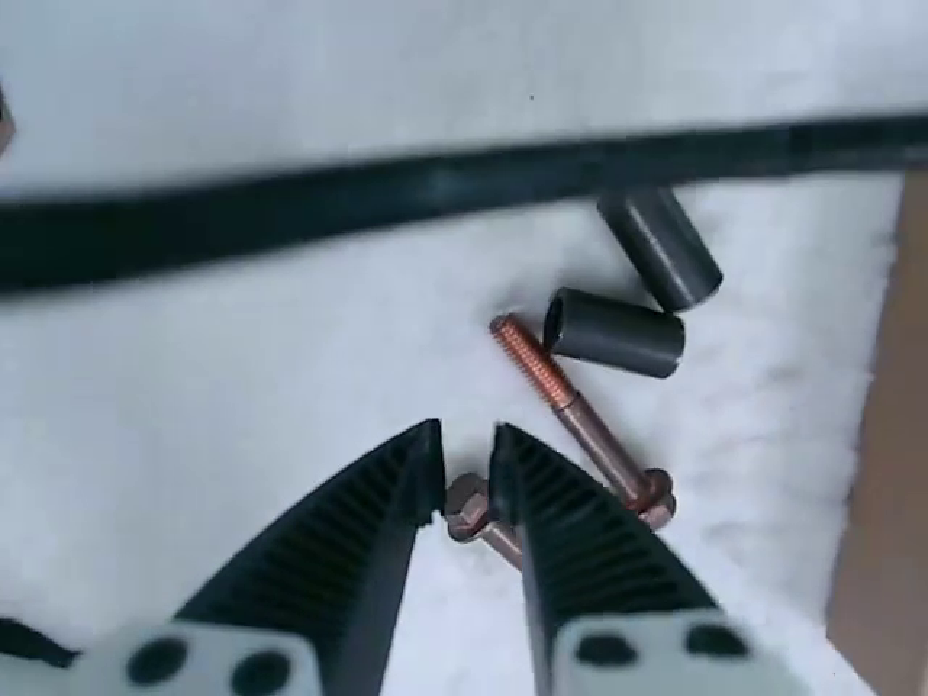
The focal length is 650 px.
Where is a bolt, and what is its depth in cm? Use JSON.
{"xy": [645, 492], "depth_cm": 18.4}
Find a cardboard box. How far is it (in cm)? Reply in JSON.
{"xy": [877, 615], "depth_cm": 18.8}
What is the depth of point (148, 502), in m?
0.177
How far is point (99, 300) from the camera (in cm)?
16.2
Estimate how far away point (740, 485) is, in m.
0.202
